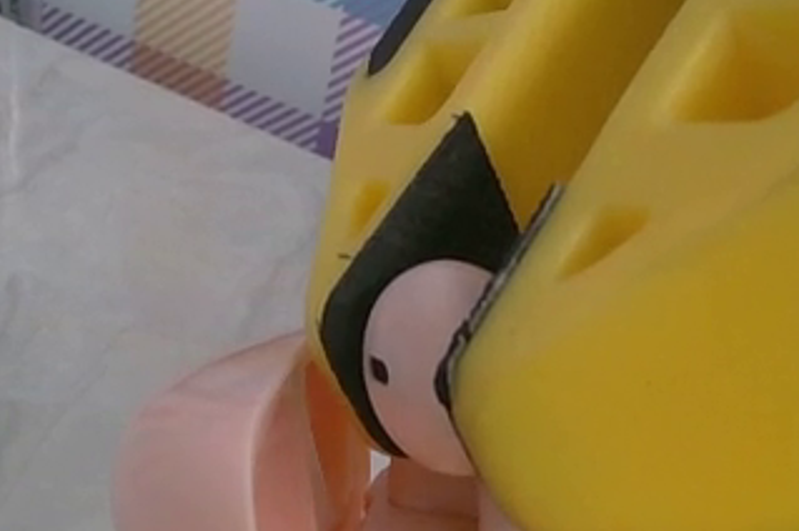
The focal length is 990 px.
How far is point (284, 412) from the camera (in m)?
0.07
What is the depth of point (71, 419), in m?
0.45
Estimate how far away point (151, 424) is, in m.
0.07
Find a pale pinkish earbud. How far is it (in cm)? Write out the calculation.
Location: (429, 299)
Opposite edges: (413, 458), (431, 261)
Span in pixels = √((431 − 413)² + (458 − 261)²) = 198 px
Physical span ≈ 1.5 cm
Distance from the camera = focal length × physical span ÷ span in pixels = 990 × 1.5 ÷ 198 = 7.5 cm
